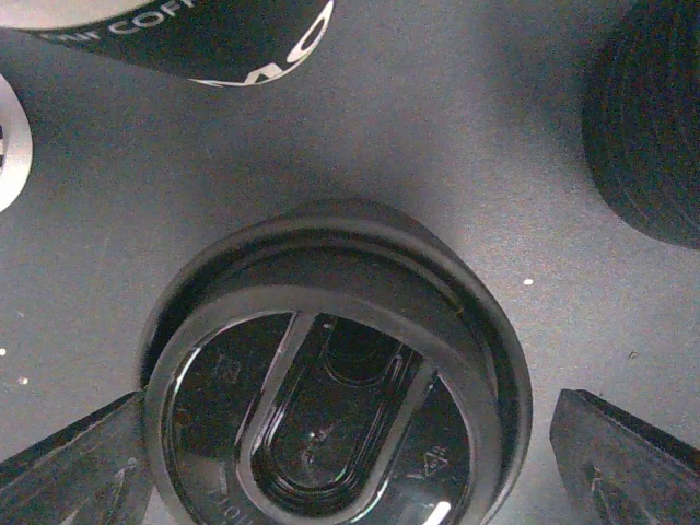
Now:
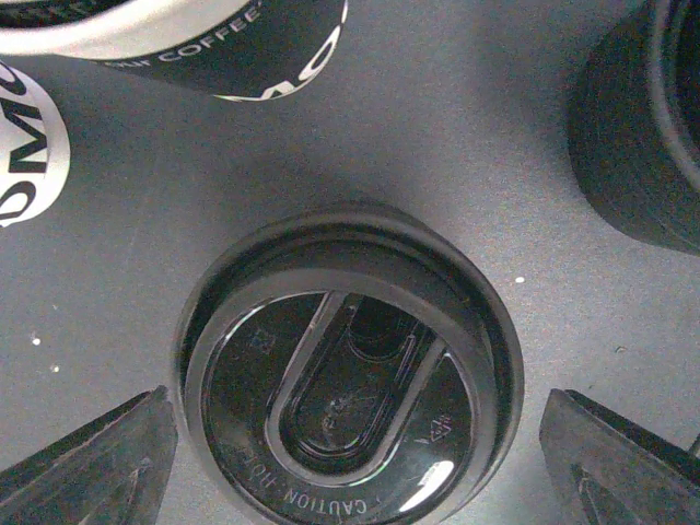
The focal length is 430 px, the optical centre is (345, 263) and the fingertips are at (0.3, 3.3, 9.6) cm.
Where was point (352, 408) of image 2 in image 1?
[334, 440]
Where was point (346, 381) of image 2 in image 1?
[326, 409]
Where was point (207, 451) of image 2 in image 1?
[171, 490]
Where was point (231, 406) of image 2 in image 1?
[195, 440]
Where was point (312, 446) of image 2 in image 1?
[290, 483]
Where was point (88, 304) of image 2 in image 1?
[57, 311]
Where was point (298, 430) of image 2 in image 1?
[273, 465]
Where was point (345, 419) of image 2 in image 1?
[326, 452]
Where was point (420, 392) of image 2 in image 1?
[410, 420]
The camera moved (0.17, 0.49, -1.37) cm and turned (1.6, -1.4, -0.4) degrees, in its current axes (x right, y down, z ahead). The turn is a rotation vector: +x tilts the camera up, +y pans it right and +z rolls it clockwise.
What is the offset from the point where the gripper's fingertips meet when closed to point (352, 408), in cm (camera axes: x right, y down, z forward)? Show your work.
Match in image 1: (334, 440)
Lens distortion: small
Corrected for the turn = (334, 440) rotated by (-1.6, 1.4, 0.4) degrees = (343, 454)
Shift in y = 454 - 408 = 46 px
Pixels from centre = 454 - 263 = 191 px
Depth = (focal length * move down - pixels from centre * move ahead) / shift = (430 * 0.49 - 191 * (-1.37)) / 46 = (210.7 - (-261.67)) / 46 = 472.37 / 46 = 10.3 cm
Right of the camera = (x - centre x) * depth / focal length = (352 - 345) * 10.3 / 430 = 0.2 cm
Down from the camera = (y - centre y) * depth / focal length = (408 - 263) * 10.3 / 430 = 3.5 cm
Offset = (right, down, depth) - fingertips = (0.2, 3.5, 10.3) - (0.3, 3.3, 9.6) = (-0.1, 0.2, 0.7) cm
Between the fingers? maybe
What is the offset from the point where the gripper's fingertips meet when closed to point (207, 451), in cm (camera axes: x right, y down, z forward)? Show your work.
Match in image 1: (171, 490)
Lens distortion: small
Corrected for the turn = (171, 490) rotated by (-1.6, 1.4, 0.4) degrees = (179, 502)
Shift in y = 502 - 451 = 51 px
Pixels from centre = 502 - 263 = 239 px
Depth = (focal length * move down - pixels from centre * move ahead) / shift = (430 * 0.49 - 239 * (-1.37)) / 51 = (210.7 - (-327.43)) / 51 = 538.13 / 51 = 10.6 cm
Right of the camera = (x - centre x) * depth / focal length = (207 - 345) * 10.6 / 430 = -3.4 cm
Down from the camera = (y - centre y) * depth / focal length = (451 - 263) * 10.6 / 430 = 4.6 cm
Offset = (right, down, depth) - fingertips = (-3.4, 4.6, 10.6) - (0.3, 3.3, 9.6) = (-3.7, 1.3, 1.0) cm
Between the fingers? maybe
